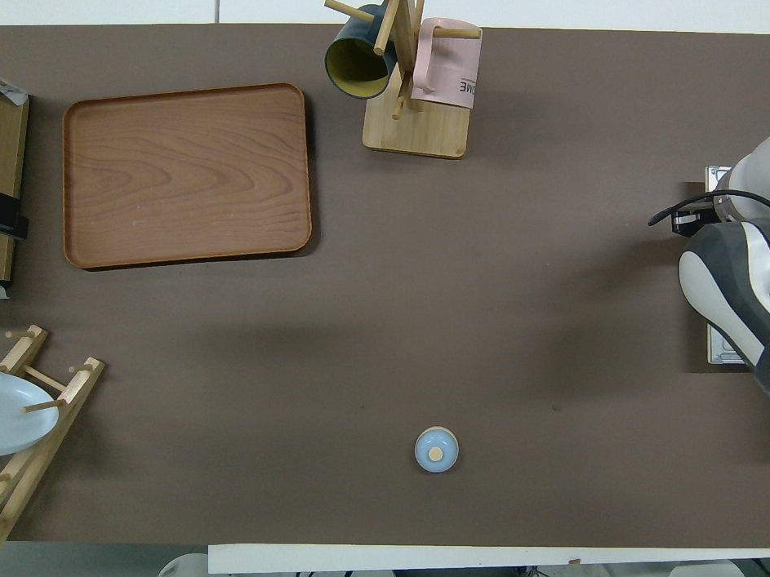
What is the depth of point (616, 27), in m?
0.88
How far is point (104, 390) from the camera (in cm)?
83.5
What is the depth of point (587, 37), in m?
0.88
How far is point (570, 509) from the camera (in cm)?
82.0
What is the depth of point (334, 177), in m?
0.87
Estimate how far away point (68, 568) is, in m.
1.57
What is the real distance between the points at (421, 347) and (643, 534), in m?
0.42
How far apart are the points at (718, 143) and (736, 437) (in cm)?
45.2
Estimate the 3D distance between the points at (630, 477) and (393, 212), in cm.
53.2
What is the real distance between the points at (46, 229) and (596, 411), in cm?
88.3
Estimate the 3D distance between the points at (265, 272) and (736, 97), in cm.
78.1
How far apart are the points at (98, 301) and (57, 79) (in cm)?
36.1
